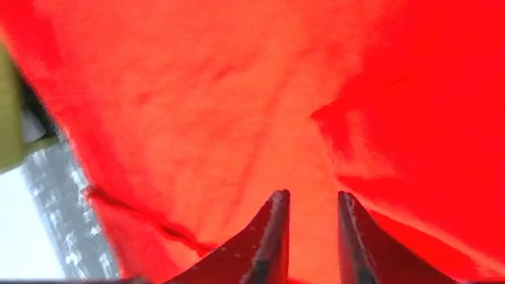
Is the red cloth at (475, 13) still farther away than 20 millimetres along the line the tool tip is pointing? Yes.
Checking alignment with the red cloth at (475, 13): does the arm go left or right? Right.
